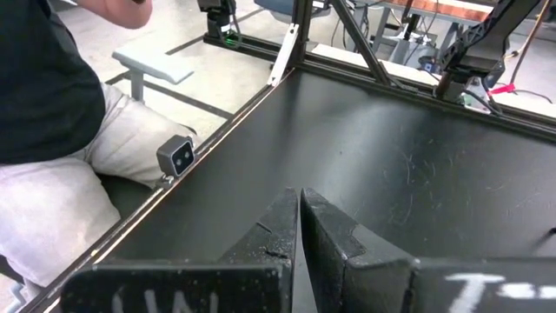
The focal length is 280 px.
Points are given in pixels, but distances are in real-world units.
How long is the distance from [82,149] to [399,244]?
57.4cm

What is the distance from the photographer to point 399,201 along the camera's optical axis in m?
0.42

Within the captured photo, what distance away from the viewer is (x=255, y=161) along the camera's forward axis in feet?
1.52

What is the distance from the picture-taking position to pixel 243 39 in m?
0.80

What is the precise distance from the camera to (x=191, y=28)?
318.2 cm

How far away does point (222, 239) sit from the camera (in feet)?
1.18

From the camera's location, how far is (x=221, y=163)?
455 mm

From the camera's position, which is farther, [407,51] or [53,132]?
[407,51]

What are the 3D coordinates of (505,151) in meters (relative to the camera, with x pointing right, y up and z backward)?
(0.429, 0.007, -0.525)

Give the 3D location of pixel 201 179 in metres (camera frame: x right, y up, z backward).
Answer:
(-0.114, -0.037, -0.426)

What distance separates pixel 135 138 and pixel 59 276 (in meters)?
0.31

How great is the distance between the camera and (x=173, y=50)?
2.74 meters

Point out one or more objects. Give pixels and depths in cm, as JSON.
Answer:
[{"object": "person", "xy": [52, 113], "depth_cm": 46.1}]

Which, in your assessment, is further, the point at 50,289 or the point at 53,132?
the point at 53,132

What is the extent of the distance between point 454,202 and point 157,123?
57.6 cm

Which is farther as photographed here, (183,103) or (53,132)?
(183,103)

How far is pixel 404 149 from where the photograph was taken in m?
0.51

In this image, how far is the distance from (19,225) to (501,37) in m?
0.84
